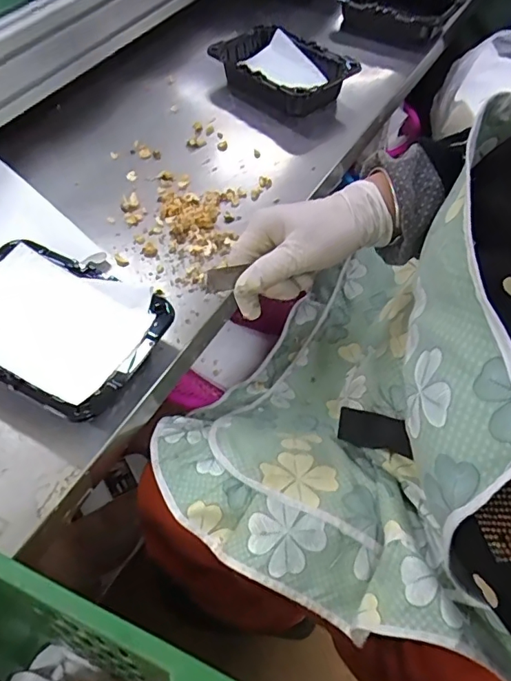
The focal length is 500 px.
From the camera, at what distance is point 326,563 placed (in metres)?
0.394

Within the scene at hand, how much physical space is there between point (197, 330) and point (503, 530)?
31.2cm

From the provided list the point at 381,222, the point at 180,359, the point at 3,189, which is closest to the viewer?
the point at 381,222

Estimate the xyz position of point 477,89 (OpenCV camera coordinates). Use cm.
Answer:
(40.2, -45.5, 91.0)

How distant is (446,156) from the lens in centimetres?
40.2

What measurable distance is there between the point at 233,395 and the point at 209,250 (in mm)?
179

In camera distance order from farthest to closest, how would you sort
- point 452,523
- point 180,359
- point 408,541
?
point 180,359
point 408,541
point 452,523

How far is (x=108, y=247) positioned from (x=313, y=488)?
1.034ft

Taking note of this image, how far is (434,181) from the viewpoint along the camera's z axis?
1.279 ft

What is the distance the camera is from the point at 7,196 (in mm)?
575

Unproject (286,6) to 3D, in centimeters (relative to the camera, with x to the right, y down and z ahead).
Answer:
(5.4, -57.8, 86.9)

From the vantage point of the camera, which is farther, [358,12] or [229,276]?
[358,12]

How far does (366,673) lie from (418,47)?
2.724 ft

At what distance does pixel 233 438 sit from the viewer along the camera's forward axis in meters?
0.460

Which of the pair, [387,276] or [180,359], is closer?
[180,359]

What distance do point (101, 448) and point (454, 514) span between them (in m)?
0.268

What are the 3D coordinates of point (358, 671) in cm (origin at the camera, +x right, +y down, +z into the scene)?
(8.3, 26.7, 40.5)

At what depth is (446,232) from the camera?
29.0 cm

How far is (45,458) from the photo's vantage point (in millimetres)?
387

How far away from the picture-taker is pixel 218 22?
86.4 cm

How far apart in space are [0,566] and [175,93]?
0.643 m

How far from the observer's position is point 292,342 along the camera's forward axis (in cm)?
68.2

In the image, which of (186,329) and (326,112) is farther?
(326,112)
